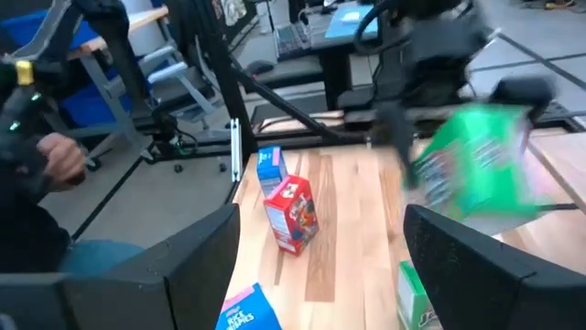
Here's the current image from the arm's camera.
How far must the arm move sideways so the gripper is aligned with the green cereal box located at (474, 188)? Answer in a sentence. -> Laterally, the green cereal box located at (474, 188) lies away from the gripper tips by 3.6 inches right.
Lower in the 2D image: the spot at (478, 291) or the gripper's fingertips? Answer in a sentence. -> In the 2D image, the spot at (478, 291) appears lower than the gripper's fingertips.
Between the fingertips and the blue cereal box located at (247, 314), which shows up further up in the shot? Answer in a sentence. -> The fingertips are further up in the shot.
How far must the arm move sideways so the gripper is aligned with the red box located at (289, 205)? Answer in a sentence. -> Laterally, the red box located at (289, 205) lies away from the gripper tips by 0.9 inches left.
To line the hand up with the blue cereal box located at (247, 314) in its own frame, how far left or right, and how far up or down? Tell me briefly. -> Shift 2.6 inches left and 8.2 inches down.
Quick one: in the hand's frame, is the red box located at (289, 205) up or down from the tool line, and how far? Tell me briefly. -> It's 6.3 inches down.
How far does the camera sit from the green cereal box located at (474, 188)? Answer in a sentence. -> Relative to the camera, the green cereal box located at (474, 188) sits at a depth of 6.7 inches.
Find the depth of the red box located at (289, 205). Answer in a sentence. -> The red box located at (289, 205) is at a depth of 17.9 inches.
